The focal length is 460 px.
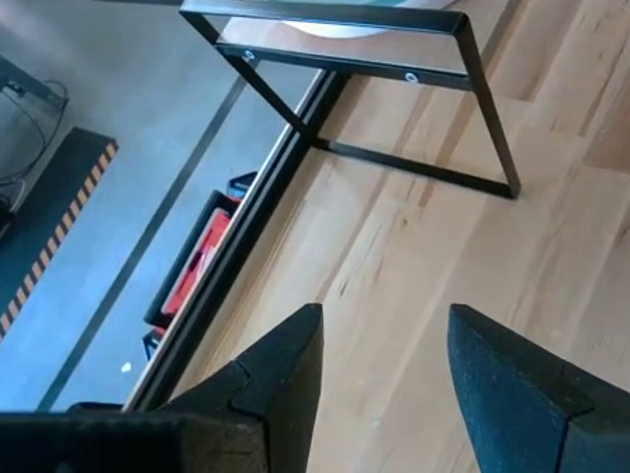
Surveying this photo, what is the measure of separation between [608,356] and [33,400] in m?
2.165

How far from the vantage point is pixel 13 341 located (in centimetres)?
210.9

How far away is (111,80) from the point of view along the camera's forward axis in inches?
103.79

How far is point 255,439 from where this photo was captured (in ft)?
0.170

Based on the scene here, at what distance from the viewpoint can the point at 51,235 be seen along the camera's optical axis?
2.293 meters

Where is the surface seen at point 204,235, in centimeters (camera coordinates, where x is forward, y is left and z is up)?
(112.0, 26.2, 0.1)

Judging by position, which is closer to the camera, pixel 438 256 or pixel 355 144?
pixel 438 256

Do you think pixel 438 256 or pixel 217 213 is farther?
pixel 217 213

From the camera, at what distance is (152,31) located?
264.7 cm

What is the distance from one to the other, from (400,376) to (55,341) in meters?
2.033

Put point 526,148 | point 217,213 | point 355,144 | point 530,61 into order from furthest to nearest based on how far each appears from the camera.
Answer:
point 217,213
point 355,144
point 530,61
point 526,148

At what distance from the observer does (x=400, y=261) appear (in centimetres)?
35.6

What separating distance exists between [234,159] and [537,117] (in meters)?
1.615

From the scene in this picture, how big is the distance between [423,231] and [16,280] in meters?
2.460

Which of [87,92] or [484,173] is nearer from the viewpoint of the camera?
[484,173]

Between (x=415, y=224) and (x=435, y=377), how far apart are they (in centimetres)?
12.1

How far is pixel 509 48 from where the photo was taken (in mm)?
384

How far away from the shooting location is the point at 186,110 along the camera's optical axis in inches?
85.56

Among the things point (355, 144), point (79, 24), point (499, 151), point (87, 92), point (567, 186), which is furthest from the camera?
point (79, 24)

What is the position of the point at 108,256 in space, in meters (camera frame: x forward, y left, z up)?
(2.018, 0.878, -0.089)

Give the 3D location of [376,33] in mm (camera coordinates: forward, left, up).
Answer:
(243, -33, 109)

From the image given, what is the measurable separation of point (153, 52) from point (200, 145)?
0.882 meters

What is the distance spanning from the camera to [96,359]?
1802mm
